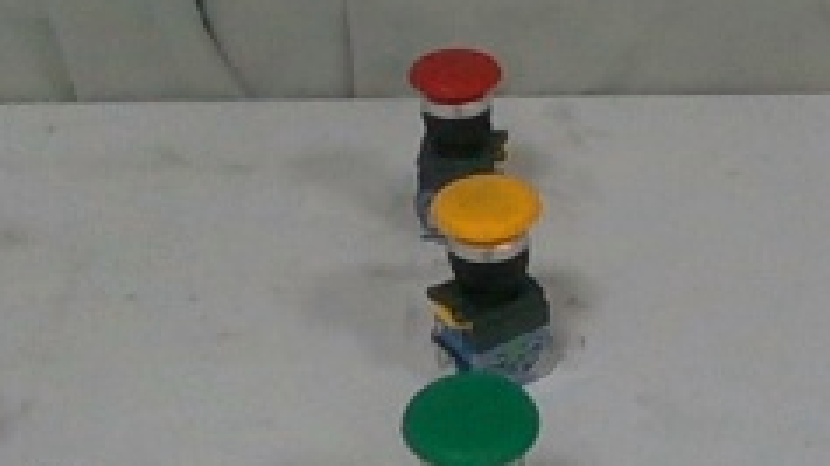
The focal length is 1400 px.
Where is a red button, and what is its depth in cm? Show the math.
Pixel: (453, 78)
Edges: (407, 78), (499, 78)
Size in pixels = 499 - 407 = 92 px
Actual size ≈ 3.7 cm
Depth = focal length * actual size / size in pixels = 1400 * 3.7 / 92 = 56.3 cm
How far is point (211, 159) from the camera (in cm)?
66.7
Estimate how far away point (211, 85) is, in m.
0.708
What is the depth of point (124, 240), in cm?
61.2
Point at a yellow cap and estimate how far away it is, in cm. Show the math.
Pixel: (478, 211)
Edges: (432, 211), (541, 211)
Size in pixels = 541 - 432 = 109 px
Actual size ≈ 3.8 cm
Depth = focal length * actual size / size in pixels = 1400 * 3.8 / 109 = 48.8 cm
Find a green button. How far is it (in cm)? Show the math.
Pixel: (471, 422)
Edges: (406, 446), (532, 403)
Size in pixels = sqrt((532 - 406)^2 + (446 - 403)^2) = 133 px
Actual size ≈ 3.7 cm
Depth = focal length * actual size / size in pixels = 1400 * 3.7 / 133 = 38.9 cm
